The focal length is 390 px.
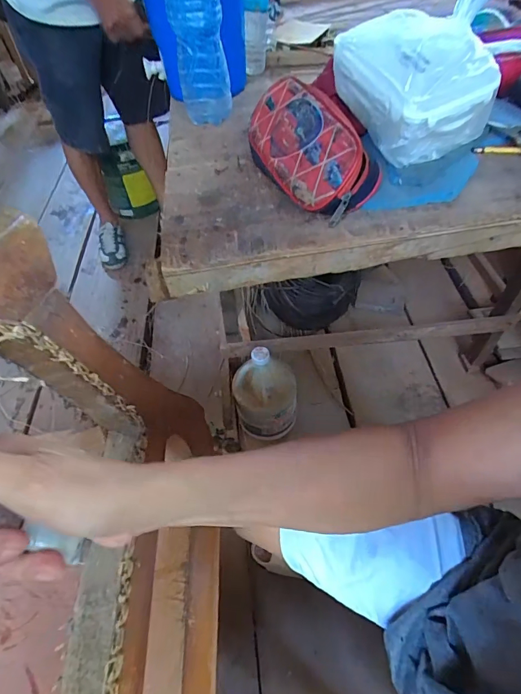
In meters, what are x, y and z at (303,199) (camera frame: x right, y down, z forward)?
(0.050, -0.172, 0.450)

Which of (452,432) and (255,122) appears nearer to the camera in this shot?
(452,432)

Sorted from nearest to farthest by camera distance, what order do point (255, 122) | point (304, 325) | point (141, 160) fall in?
point (255, 122)
point (304, 325)
point (141, 160)

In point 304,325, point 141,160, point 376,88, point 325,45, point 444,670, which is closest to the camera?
point 444,670

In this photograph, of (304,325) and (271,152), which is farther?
(304,325)

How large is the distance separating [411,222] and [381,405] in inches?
28.40

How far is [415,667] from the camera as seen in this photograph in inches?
16.83

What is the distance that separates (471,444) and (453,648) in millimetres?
237

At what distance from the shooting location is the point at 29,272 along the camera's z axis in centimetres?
28.9

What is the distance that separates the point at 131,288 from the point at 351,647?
1223 millimetres

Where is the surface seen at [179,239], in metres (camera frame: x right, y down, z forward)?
(-0.097, -0.129, 0.464)

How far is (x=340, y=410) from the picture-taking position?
1.089m

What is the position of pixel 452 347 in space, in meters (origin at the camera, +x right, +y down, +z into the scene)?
(0.551, 0.001, 1.111)

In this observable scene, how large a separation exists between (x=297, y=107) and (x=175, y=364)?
2.838 ft

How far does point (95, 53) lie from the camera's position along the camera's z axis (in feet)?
3.315

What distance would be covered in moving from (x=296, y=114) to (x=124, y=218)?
1401mm

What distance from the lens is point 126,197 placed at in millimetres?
1598

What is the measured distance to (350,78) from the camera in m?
0.490

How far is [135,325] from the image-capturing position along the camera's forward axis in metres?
1.322

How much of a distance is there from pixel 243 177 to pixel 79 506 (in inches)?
18.15

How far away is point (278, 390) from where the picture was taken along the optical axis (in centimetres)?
87.2

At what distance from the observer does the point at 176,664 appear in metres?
0.343

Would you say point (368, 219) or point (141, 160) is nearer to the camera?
point (368, 219)
